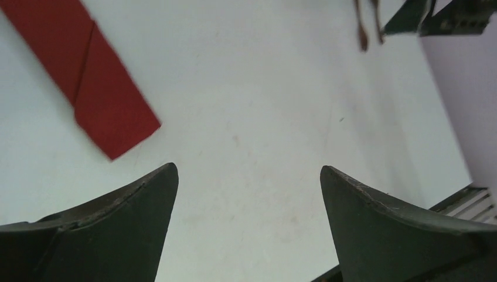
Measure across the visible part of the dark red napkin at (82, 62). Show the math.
True span ≈ 8.7 cm
Opposite edges: (54, 81), (108, 45)
Apparent span = √((108 − 54)² + (81 − 45)²) = 65 px
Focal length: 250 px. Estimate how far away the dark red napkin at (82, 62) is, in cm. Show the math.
Depth = focal length × true span / apparent span = 250 × 8.7 / 65 = 33.5 cm
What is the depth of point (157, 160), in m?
0.364
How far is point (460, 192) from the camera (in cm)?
62.8
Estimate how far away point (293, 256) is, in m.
0.418
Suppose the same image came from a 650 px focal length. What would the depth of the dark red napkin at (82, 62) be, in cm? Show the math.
Depth = focal length × true span / apparent span = 650 × 8.7 / 65 = 87.0 cm
